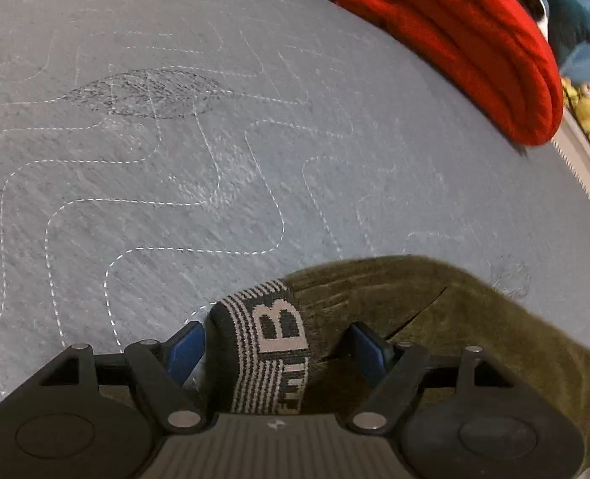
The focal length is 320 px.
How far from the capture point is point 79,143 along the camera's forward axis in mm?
194

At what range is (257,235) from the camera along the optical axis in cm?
22.4

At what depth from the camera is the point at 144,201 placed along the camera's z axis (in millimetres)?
199

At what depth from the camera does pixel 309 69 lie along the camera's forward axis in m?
0.360

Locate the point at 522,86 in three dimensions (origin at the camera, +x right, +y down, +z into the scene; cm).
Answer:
(49.7, -33.6, 48.9)

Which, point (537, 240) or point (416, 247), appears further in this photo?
point (537, 240)

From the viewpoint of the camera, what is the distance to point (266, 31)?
14.62 inches

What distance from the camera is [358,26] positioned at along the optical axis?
53.1 cm

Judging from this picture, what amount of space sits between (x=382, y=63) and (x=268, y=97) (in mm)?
297

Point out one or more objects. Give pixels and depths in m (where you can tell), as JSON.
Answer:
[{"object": "big grey bed", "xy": [202, 171], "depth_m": 0.229}, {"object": "red blanket", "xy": [469, 48], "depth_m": 0.510}, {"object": "striped waistband", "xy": [270, 340]}, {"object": "brown pants", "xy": [478, 319], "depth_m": 0.205}]

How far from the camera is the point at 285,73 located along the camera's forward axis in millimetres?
332

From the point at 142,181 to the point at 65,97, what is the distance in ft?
0.420

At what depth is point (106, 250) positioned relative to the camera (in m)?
0.173

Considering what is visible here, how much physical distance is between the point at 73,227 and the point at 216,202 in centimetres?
10.3

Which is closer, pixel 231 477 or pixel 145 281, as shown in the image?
pixel 231 477

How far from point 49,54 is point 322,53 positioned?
35.9 cm

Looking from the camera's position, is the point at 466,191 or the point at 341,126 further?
the point at 466,191

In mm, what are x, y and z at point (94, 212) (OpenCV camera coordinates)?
(-133, -19, 179)
